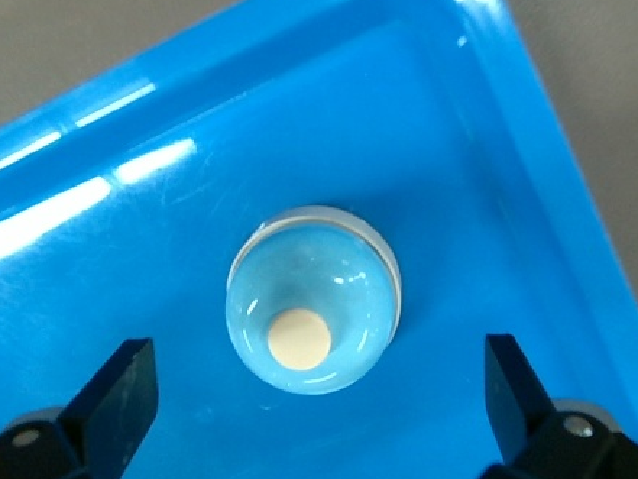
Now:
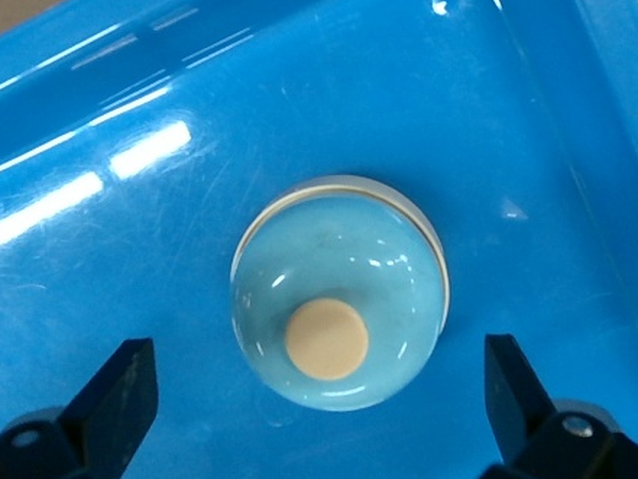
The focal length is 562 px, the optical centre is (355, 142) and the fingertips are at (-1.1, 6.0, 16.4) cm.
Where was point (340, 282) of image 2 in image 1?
[311, 295]
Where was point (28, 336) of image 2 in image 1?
[63, 337]
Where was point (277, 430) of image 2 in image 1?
[267, 412]
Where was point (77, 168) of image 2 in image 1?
[99, 202]
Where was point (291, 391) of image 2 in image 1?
[276, 380]
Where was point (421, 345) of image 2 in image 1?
[377, 340]
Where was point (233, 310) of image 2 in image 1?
[228, 314]
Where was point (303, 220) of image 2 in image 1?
[281, 246]
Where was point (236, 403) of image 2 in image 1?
[233, 390]
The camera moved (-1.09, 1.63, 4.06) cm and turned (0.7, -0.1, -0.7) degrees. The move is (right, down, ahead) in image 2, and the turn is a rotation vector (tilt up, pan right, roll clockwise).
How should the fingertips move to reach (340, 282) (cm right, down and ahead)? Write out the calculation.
Match in image 1: (311, 295)
Lens distortion: small
With the camera's turn undone = (311, 295) rotated by (-0.7, 0.1, 0.7) degrees = (310, 302)
Parallax in x = 310 - 340 = -30 px
Pixels from centre = 310 - 355 = -45 px
Depth = (focal length * move right - pixels from centre * move ahead) / parallax = (562 * (-1.09) - (-45) * 4.06) / (-30) = (-612.58 - (-182.7)) / (-30) = -429.88 / (-30) = 14.3 cm
Right of the camera = (x - centre x) * depth / focal length = (340 - 355) * 14.3 / 562 = -0.4 cm
Down from the camera = (y - centre y) * depth / focal length = (282 - 142) * 14.3 / 562 = 3.6 cm
Offset = (right, down, depth) - fingertips = (-0.4, 3.6, 14.3) - (-1.1, 6.0, 16.4) = (0.7, -2.4, -2.1) cm
Would closing now pinch that exact spot? no
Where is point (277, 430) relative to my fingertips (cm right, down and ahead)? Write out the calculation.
Match in image 1: (267, 412)
Lens distortion: small
With the camera's turn undone = (267, 412) rotated by (-0.7, 0.1, 0.7) degrees = (264, 419)
Parallax in x = 264 - 277 = -13 px
Pixels from centre = 264 - 355 = -91 px
Depth = (focal length * move right - pixels from centre * move ahead) / parallax = (562 * (-1.09) - (-91) * 4.06) / (-13) = (-612.58 - (-369.46)) / (-13) = -243.12 / (-13) = 18.7 cm
Right of the camera = (x - centre x) * depth / focal length = (277 - 355) * 18.7 / 562 = -2.6 cm
Down from the camera = (y - centre y) * depth / focal length = (430 - 142) * 18.7 / 562 = 9.6 cm
Offset = (right, down, depth) - fingertips = (-2.6, 9.6, 18.7) - (-1.1, 6.0, 16.4) = (-1.5, 3.6, 2.3) cm
Would closing now pinch that exact spot? no
